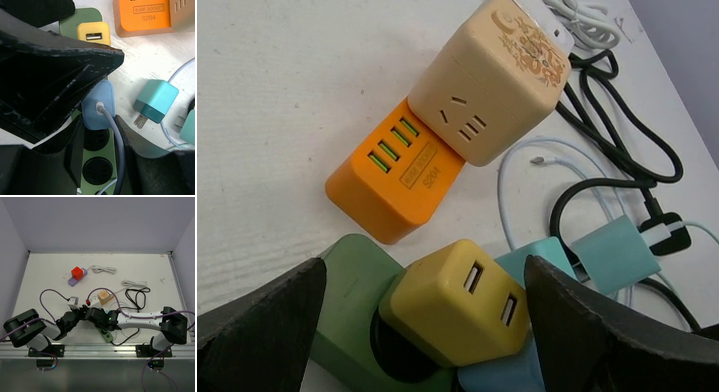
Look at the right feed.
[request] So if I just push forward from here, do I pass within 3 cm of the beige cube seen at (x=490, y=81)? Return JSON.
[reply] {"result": false}
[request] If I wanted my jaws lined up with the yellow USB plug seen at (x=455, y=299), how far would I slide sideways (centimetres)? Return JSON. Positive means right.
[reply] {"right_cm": 1.1}
